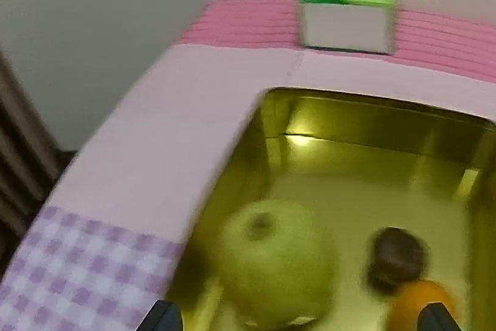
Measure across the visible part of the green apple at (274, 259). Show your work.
Physical size ≈ 6.4 cm
Endpoints: (261, 201), (290, 326)
Size in the image = √((290 - 261)² + (326 - 201)²) = 128 px
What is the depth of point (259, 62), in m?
0.369
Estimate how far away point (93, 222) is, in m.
0.257
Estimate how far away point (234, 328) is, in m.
0.207
